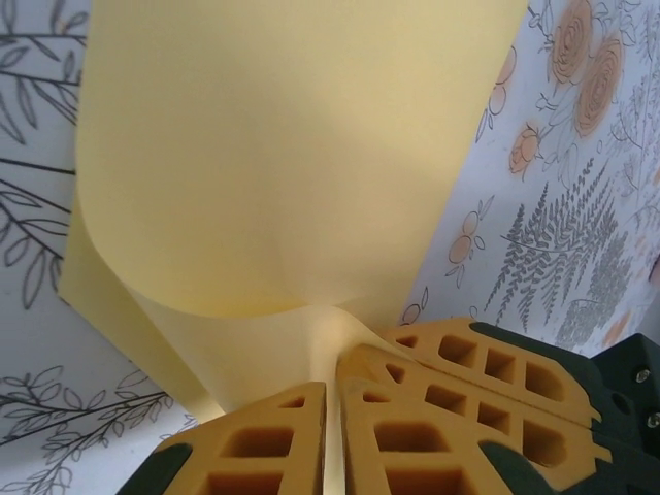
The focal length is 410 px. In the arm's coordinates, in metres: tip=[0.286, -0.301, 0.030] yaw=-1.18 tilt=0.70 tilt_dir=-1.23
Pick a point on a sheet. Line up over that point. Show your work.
Sheet: at (289, 155)
Spot straight below the gripper: (291, 360)
Offset right in the image ≈ 0.005 m
Offset up in the image ≈ 0.052 m
Image right, in the arm's axes = (cos(yaw), sin(yaw)) = (cos(-1.18), sin(-1.18)) = (0.381, -0.925)
Image up, in the arm's axes = (-sin(yaw), cos(yaw)) = (0.925, 0.381)
Move = offset right × image right + offset up × image up = 0.005 × (0.381, -0.925) + 0.052 × (0.925, 0.381) = (0.050, 0.015) m
Target = tip + move = (0.286, -0.301) + (0.050, 0.015) = (0.336, -0.286) m
Distance to move = √(0.050² + 0.015²) = 0.052 m
Lined up already (within 0.02 m)? 0.052 ≥ 0.02, so no
